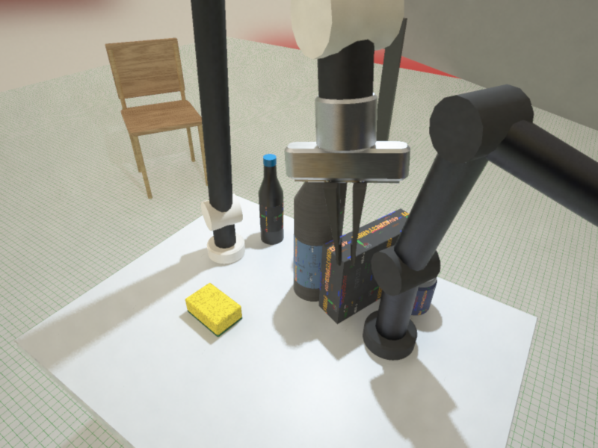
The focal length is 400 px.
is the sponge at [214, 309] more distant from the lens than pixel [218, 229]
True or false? false
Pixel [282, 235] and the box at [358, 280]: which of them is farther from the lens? pixel [282, 235]
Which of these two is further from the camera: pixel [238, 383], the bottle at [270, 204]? the bottle at [270, 204]
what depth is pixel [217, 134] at 75.0 centimetres
